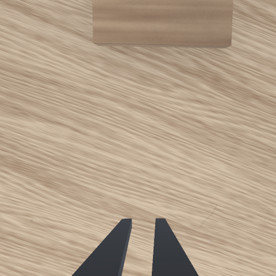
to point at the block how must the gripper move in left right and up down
Right by 0.8 cm, up by 9.6 cm
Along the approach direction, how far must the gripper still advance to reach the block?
About 8.6 cm
